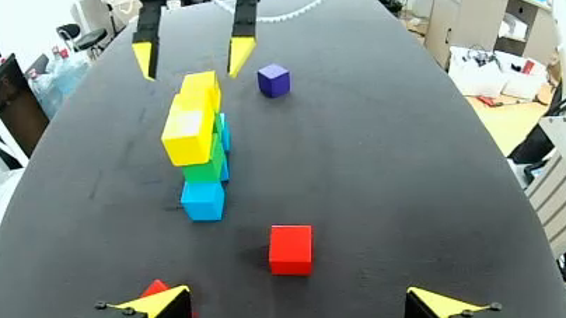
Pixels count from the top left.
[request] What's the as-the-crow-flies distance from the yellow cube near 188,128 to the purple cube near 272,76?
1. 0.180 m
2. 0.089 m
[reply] 1
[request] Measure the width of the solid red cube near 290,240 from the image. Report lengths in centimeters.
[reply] 3.0 cm
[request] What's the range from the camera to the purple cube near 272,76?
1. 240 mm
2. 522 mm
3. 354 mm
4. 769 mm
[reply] 3
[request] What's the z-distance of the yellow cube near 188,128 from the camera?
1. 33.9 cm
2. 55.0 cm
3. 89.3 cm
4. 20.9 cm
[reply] 4
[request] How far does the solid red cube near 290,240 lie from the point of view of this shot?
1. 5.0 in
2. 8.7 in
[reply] 2
